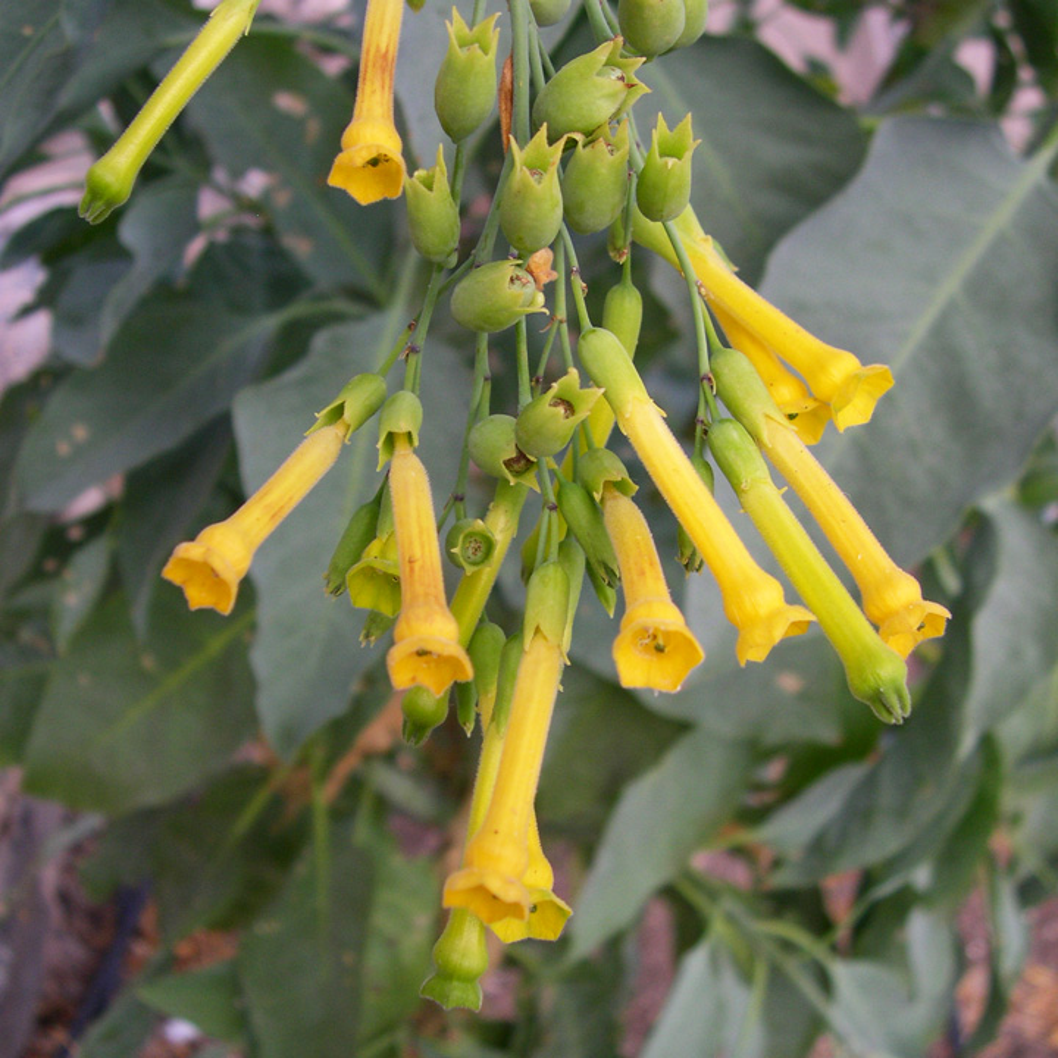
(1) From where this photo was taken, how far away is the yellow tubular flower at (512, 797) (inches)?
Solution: 6.0in.
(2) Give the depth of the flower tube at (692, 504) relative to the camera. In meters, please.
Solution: 0.160m.
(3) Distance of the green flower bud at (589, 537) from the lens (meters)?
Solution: 0.165m.
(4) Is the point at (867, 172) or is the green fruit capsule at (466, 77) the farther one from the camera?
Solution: The point at (867, 172).
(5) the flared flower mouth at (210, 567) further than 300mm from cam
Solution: No.
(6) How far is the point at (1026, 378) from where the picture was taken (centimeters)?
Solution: 24.1cm.
